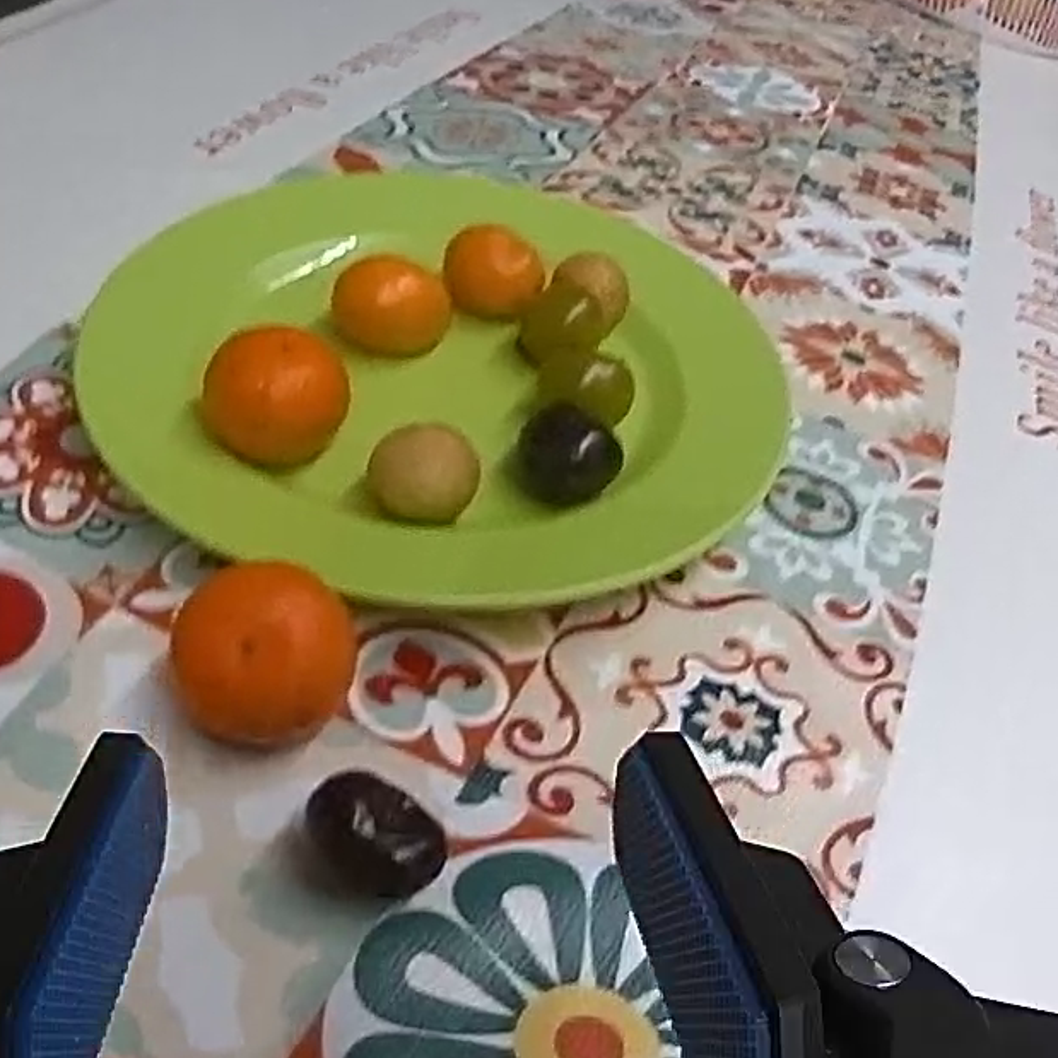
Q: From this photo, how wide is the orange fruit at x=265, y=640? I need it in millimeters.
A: 39mm
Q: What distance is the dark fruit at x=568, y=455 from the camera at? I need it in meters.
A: 0.273m
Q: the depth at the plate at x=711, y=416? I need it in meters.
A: 0.305m
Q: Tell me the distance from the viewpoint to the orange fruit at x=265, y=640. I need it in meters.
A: 0.213m
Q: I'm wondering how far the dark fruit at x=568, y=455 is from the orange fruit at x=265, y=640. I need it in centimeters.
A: 10.1cm
